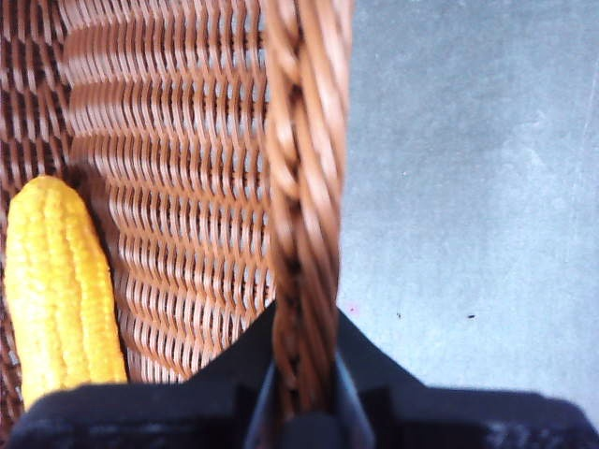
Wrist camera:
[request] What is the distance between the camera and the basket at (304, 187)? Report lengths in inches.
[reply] 3.3 inches.
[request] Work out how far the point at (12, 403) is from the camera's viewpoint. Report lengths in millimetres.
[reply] 236 millimetres.
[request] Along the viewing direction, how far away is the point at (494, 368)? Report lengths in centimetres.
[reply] 32.7 centimetres.
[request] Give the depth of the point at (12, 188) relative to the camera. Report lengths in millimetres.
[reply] 228 millimetres.
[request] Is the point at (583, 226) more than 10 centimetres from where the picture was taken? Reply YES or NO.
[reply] YES.
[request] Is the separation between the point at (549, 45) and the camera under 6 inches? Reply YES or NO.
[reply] NO.
